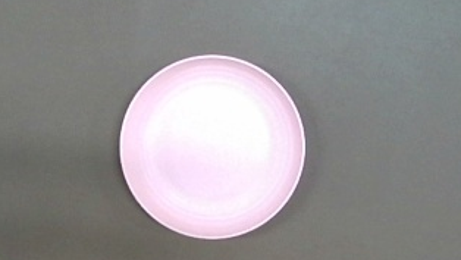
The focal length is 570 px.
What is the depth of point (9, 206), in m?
0.644
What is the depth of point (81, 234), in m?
0.647
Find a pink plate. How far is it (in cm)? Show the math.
Location: (213, 144)
Opposite edges: (119, 146), (304, 146)
Apparent size = 304 - 119 = 185 px
Actual size ≈ 19.6 cm
Depth = focal length · actual size / apparent size = 570 · 19.6 / 185 = 60.4 cm
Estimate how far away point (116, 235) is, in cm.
64.6
